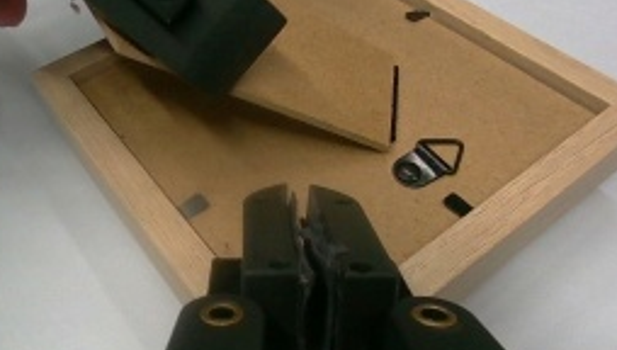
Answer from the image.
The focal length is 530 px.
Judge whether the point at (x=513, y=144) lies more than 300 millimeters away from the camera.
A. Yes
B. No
B
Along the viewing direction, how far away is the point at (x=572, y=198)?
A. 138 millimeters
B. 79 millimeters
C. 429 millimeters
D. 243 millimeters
A
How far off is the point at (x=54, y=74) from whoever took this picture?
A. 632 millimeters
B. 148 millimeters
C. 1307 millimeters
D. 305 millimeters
B
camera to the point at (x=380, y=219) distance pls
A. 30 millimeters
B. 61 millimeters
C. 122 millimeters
C
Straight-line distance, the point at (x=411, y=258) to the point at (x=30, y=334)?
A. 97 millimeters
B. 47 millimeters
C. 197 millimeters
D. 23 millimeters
A
